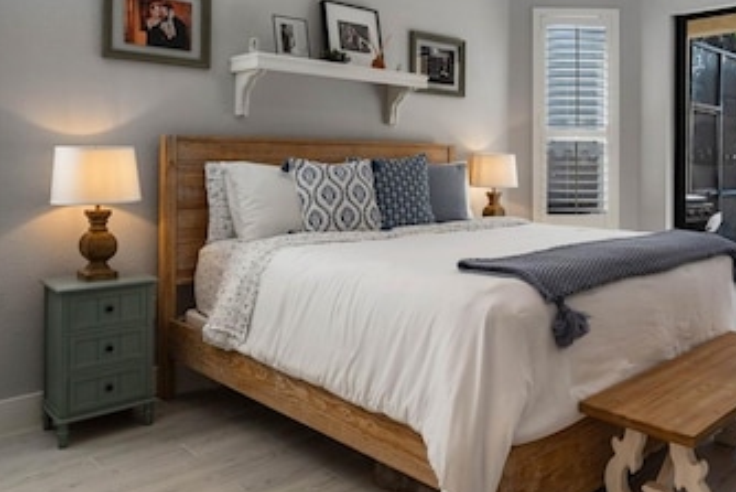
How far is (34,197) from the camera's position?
121 inches

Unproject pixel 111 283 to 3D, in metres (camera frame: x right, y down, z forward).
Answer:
(-1.07, 0.14, 2.98)

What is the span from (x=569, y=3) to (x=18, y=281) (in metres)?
4.10

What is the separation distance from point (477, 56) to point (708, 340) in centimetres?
292

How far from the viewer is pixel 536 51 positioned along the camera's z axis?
4.93m

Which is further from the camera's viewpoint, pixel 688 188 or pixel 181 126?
pixel 688 188

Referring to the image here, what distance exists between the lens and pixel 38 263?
3.13 m

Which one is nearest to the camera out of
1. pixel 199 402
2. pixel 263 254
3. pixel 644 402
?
pixel 644 402

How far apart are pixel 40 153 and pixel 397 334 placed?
6.39 ft

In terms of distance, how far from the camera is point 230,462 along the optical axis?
276 cm

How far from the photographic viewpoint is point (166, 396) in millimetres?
3433

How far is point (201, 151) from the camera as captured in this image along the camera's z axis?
3405mm

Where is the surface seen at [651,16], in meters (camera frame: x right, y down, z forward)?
(2.20, -1.78, 4.73)

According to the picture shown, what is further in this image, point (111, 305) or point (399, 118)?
point (399, 118)

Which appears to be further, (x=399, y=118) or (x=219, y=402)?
(x=399, y=118)

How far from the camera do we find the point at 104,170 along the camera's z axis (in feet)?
9.42

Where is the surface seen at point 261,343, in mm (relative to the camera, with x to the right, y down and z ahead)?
(-401, 368, 2692)

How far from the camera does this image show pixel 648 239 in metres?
2.77

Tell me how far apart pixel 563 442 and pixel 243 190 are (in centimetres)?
191

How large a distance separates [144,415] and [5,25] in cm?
179

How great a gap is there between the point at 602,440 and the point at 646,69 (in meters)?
3.63

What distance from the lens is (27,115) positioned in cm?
302

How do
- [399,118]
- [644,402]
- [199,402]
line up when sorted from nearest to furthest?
[644,402], [199,402], [399,118]
